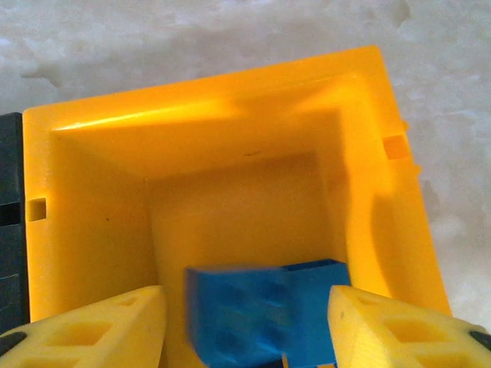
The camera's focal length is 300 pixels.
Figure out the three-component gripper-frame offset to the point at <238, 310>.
Roughly 0.3 centimeters to the left, 2.2 centimeters down and 1.6 centimeters forward.

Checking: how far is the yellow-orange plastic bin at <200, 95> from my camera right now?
I'd estimate 9.7 centimeters.

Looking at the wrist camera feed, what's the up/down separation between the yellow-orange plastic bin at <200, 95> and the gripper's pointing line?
I'd say 5.7 centimeters up.

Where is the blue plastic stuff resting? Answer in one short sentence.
It is inside the yellow-orange bin.

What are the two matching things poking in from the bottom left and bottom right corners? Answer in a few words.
yellow gripper fingers

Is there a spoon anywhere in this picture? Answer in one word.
No

